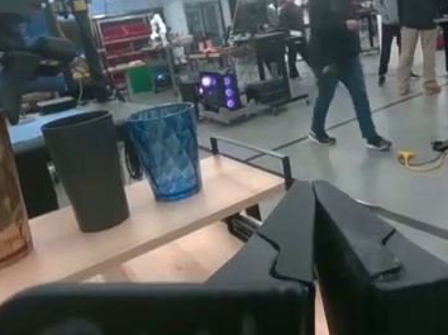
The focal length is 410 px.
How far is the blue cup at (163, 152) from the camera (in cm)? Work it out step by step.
Actual size ≈ 7.6 cm
Edge pixels: (139, 157), (198, 147)
Size in pixels = √((198 − 139)² + (157 − 147)²) = 60 px
Distance from the camera = focal length × actual size / size in pixels = 410 × 7.6 / 60 = 51.9 cm
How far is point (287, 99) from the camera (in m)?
5.35
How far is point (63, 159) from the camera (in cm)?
45.6
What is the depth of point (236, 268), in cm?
6.2
